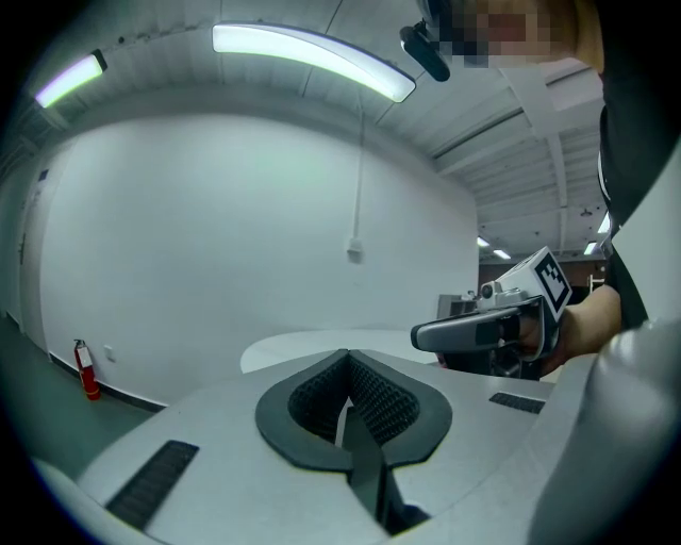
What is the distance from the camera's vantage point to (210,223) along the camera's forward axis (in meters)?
0.72

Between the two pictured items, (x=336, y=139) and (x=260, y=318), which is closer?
(x=260, y=318)

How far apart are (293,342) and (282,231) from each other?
61.4 centimetres

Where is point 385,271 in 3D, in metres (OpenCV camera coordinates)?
(0.306, -0.005, 1.169)

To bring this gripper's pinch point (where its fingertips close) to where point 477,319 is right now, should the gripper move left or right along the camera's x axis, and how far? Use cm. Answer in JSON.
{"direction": "right", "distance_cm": 11.4}

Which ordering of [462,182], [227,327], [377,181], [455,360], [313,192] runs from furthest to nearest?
[462,182] → [377,181] → [313,192] → [227,327] → [455,360]

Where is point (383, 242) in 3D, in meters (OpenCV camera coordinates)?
(0.290, -0.227, 1.161)

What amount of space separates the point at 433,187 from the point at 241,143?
67.71 inches

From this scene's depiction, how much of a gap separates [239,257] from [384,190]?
1124 mm

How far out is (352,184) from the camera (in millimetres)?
1061

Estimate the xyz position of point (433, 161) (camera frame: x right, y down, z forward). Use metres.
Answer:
(1.004, -1.259, 1.463)

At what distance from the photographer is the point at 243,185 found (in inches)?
30.84

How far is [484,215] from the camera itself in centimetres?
241.5

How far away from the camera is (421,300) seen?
133.3 cm

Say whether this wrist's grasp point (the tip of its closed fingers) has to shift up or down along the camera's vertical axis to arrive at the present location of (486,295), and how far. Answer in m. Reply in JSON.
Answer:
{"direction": "up", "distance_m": 0.024}

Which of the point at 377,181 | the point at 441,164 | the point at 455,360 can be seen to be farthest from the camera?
the point at 441,164

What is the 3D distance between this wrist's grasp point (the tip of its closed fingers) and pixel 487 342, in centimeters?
12.3

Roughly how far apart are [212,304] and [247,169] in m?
0.81

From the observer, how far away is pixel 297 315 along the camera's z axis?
919 mm

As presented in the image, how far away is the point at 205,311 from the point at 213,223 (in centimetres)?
48.8

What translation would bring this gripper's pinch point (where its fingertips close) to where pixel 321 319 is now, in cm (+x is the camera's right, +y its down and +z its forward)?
(-14.9, 24.3, 87.0)

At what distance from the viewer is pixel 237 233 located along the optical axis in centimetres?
78.3

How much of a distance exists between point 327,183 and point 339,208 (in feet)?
0.62

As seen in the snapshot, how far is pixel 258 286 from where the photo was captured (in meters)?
0.83

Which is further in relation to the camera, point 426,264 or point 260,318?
point 426,264

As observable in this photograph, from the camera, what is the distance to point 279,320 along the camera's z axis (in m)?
0.88
